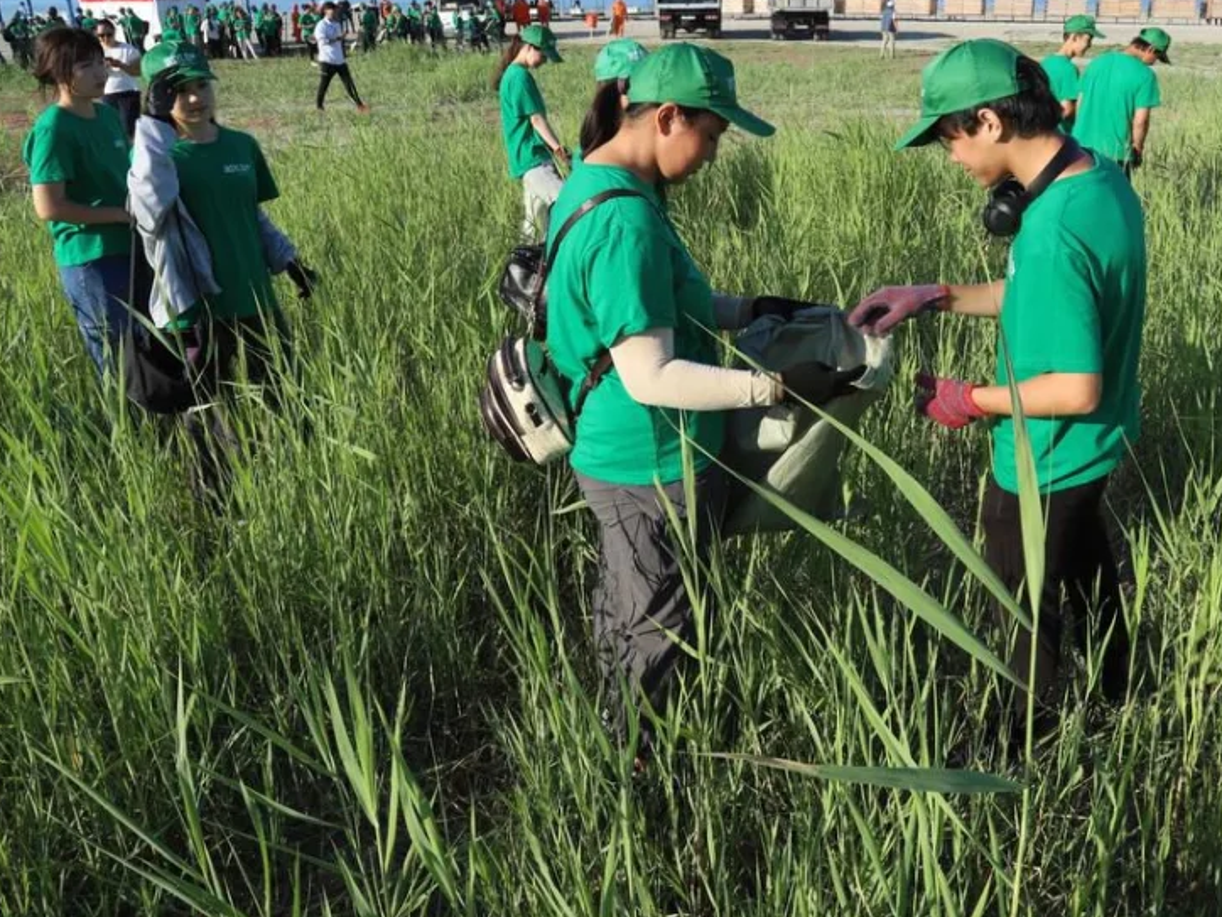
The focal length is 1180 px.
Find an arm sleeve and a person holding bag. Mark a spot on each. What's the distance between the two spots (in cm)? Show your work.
Arm sleeve: pixel (684, 377), depth: about 193.5 cm
Person holding bag: pixel (654, 367), depth: about 194.8 cm
Offset across the image: about 5.3 cm
Depth offset = 194.8 - 193.5 = 1.3 cm
Total distance = sqrt(offset across the image^2 + depth offset^2) = sqrt(5.3^2 + 1.3^2) = 5.5 cm
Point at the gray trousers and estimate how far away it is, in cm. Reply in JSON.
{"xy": [647, 585], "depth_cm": 211.0}
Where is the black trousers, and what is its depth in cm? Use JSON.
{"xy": [1062, 581], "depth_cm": 223.3}
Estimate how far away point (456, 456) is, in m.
3.00
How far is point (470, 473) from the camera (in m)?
2.99
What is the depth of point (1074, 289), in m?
2.00
